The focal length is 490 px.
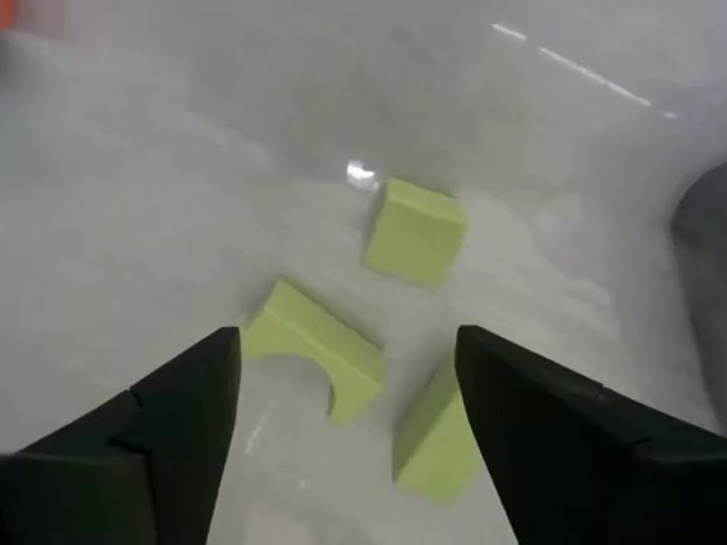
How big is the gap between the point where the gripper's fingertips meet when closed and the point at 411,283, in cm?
11.4

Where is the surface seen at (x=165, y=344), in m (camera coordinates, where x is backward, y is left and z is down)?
(-0.240, 0.100, 0.036)

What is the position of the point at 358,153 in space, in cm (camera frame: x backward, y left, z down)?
(-20.0, 0.3, -4.8)

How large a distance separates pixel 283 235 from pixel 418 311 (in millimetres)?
69

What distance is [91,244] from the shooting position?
0.724ft

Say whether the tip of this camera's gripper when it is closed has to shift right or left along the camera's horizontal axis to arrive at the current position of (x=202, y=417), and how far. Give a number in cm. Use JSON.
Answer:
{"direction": "left", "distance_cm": 2.5}

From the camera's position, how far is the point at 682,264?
212 millimetres

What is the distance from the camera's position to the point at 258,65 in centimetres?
18.8

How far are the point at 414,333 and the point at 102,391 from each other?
17.0cm

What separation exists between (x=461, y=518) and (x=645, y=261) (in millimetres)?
163

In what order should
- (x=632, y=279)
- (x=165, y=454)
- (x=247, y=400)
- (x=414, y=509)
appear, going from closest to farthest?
(x=165, y=454)
(x=632, y=279)
(x=247, y=400)
(x=414, y=509)

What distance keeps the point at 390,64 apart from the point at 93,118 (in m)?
0.126

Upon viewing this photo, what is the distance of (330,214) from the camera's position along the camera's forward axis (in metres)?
0.210

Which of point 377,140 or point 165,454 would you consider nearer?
point 165,454

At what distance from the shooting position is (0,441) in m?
0.273

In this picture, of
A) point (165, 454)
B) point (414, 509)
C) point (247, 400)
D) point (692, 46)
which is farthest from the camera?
point (414, 509)

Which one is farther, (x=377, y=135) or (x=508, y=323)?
(x=508, y=323)

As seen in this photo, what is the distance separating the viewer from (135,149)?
0.203m

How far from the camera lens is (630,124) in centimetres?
19.3

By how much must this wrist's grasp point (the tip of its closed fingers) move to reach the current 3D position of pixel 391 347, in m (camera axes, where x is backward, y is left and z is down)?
(-0.124, -0.013, 0.017)

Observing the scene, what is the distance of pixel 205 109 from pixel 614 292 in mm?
187

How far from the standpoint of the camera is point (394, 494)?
0.269m

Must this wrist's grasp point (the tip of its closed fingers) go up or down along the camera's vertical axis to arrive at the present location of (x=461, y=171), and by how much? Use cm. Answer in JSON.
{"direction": "up", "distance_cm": 5.8}

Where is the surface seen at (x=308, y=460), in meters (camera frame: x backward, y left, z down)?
(-0.264, 0.030, 0.101)

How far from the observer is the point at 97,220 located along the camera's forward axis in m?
0.216

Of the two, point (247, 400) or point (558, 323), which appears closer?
point (558, 323)

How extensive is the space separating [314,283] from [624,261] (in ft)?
0.426
